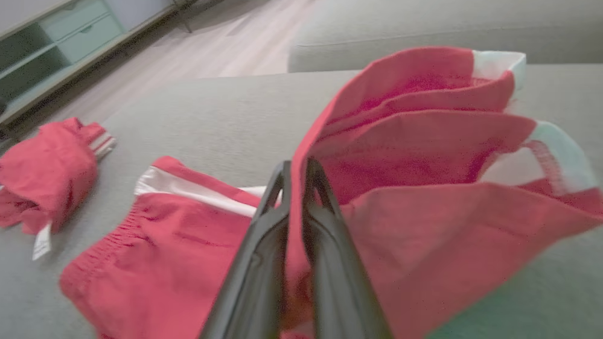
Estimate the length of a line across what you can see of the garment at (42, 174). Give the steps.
Real size ≈ 15.4 cm
Edges: (7, 227), (79, 121)
Apparent size = √((79 - 7)² + (227 - 121)²) = 128 px
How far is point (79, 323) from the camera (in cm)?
22.3
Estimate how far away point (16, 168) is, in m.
0.316
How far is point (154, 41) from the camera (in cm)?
232.1
